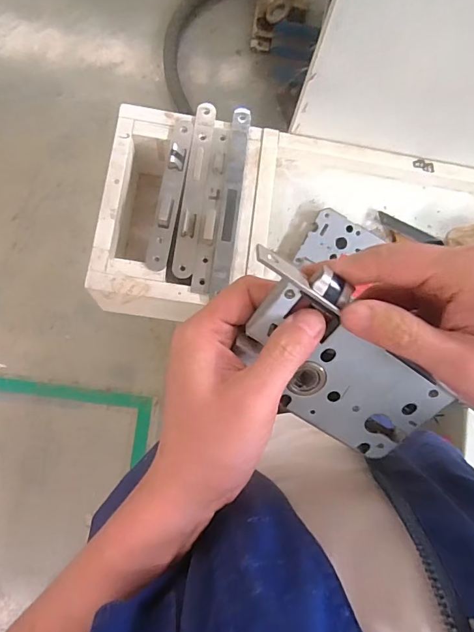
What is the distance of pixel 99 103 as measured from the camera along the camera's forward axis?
169.8cm

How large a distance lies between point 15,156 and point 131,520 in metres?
1.737

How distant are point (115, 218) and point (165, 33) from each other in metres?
1.772

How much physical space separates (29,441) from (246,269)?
4.687ft

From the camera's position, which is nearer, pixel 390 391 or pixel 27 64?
pixel 390 391

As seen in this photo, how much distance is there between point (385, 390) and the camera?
0.247 m

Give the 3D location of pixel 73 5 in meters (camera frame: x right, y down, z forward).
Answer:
(-0.703, -1.329, 1.904)

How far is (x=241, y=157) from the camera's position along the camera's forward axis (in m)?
0.477

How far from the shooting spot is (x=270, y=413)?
212mm

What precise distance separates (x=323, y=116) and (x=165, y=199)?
0.190 meters

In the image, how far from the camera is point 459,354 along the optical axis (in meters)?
0.194

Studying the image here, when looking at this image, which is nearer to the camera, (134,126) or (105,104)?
(134,126)

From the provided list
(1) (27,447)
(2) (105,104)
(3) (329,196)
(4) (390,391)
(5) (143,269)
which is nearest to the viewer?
(4) (390,391)

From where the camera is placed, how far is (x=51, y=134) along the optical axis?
161.8 centimetres

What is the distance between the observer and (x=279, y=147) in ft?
1.637

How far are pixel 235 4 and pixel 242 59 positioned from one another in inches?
11.05

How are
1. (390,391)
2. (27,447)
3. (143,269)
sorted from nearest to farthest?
1. (390,391)
2. (143,269)
3. (27,447)

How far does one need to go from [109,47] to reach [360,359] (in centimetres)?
207.1

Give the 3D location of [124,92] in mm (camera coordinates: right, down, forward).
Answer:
(-451, -891, 1753)

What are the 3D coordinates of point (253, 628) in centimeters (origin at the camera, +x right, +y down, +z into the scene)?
(0.7, 13.1, 17.0)

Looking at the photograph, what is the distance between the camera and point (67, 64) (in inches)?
69.94

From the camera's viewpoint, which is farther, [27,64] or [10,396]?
[27,64]

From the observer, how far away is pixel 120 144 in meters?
0.476
